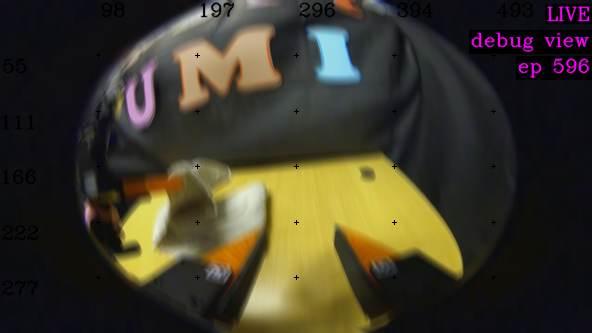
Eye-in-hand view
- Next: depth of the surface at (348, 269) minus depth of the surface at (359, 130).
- Around -38.7 cm.
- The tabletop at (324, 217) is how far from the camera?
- Around 32.0 cm.
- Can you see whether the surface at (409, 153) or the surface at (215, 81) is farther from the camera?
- The surface at (409, 153).
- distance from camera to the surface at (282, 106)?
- Around 42.0 cm.
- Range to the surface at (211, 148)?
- Around 47.9 cm.
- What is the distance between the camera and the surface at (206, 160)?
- Around 50.6 cm.
